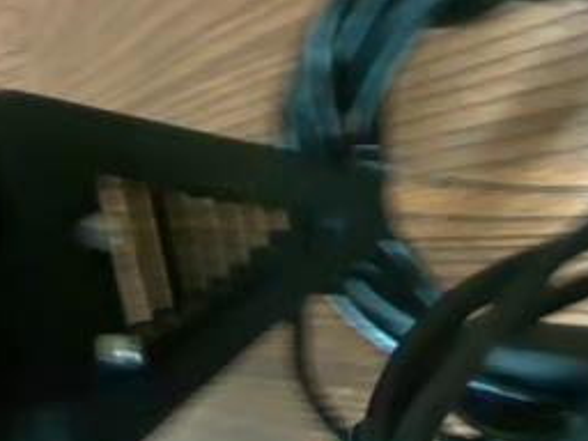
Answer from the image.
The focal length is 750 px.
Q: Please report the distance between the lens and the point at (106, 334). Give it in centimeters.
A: 12.9
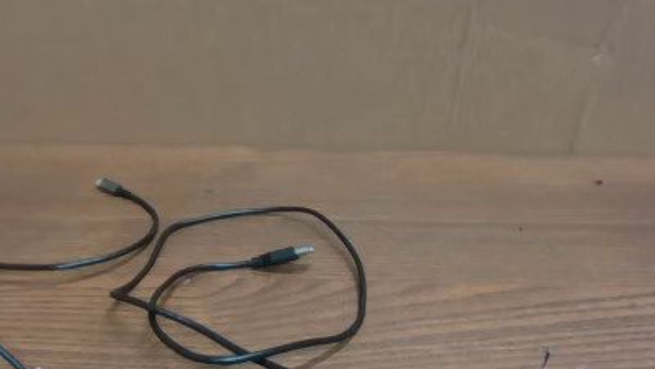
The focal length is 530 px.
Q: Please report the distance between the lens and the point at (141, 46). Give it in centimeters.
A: 57.5
